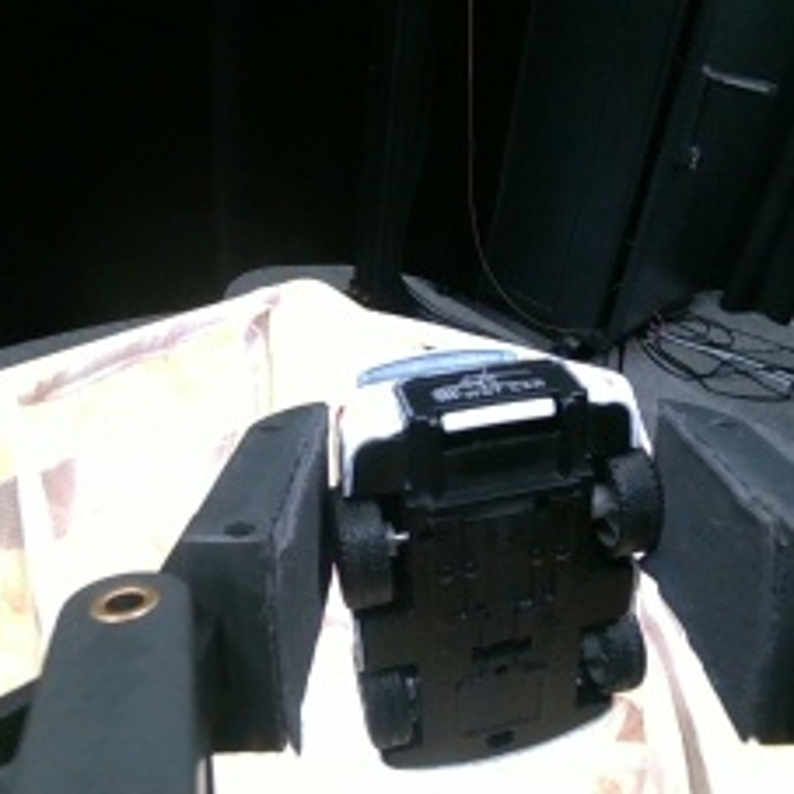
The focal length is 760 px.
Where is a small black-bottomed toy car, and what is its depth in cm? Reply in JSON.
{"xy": [498, 494], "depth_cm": 9.2}
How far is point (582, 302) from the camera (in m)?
1.65
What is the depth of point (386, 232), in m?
1.56
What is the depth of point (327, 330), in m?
0.37
